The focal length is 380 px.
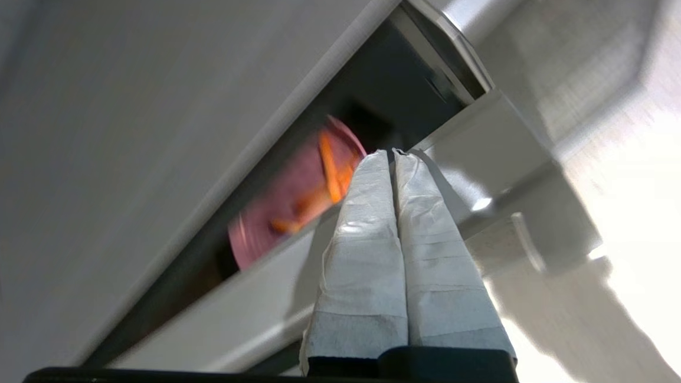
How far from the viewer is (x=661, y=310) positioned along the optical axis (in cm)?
29.3

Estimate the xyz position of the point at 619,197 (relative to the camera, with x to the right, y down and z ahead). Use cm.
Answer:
(23.8, 0.5, 31.5)

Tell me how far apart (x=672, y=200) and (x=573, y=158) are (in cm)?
7.9

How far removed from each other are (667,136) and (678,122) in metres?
0.013

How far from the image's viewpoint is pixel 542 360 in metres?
0.333

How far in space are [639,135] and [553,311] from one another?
0.552ft

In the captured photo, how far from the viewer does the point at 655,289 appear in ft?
0.972

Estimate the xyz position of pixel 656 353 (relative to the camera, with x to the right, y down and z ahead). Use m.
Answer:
(0.249, 0.128, 0.292)

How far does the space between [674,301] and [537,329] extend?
0.105 m

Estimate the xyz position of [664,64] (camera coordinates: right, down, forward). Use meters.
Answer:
(0.272, -0.107, 0.308)

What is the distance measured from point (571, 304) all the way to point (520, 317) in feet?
0.148

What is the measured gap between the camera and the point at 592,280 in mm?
320

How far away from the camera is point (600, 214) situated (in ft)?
1.054

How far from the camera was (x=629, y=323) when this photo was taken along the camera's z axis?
0.303m

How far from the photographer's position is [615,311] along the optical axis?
308 millimetres

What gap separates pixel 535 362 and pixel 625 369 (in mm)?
67

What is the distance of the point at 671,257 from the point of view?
293mm

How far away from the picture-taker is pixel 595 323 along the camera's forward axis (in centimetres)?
31.5
